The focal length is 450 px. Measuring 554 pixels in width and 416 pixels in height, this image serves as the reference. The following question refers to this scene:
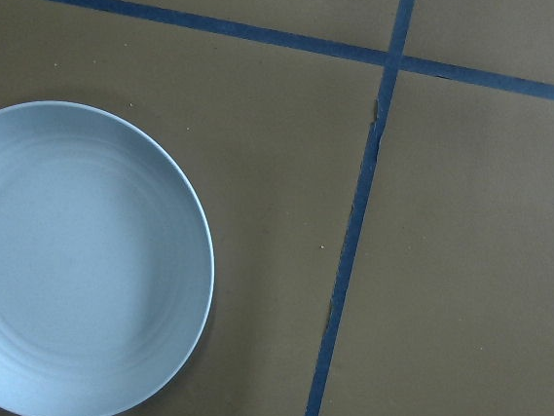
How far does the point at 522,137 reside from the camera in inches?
12.29

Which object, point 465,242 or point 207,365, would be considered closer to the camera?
point 465,242

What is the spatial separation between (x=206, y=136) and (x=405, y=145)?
0.472 feet

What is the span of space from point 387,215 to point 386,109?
76 millimetres

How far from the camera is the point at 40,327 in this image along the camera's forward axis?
34.5 cm

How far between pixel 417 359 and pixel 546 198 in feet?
0.488

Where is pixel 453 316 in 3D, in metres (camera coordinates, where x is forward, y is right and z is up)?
(0.325, 0.129, -0.079)

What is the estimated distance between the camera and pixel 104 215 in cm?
33.8

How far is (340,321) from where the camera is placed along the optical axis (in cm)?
33.3

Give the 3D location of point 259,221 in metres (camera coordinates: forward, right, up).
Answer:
(0.333, -0.013, -0.010)

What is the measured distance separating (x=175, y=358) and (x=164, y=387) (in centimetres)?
3.9

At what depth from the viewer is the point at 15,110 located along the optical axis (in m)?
0.315

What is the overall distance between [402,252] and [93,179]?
23.3 cm

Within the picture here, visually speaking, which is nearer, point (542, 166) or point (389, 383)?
point (542, 166)

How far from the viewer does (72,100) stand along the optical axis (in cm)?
33.9

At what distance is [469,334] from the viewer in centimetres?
32.5

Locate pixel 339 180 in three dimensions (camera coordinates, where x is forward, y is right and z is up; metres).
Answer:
(0.326, 0.045, 0.020)

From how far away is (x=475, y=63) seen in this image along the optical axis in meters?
0.311

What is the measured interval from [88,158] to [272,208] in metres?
0.140

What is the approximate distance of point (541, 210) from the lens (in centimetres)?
31.5

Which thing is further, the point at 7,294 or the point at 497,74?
the point at 7,294
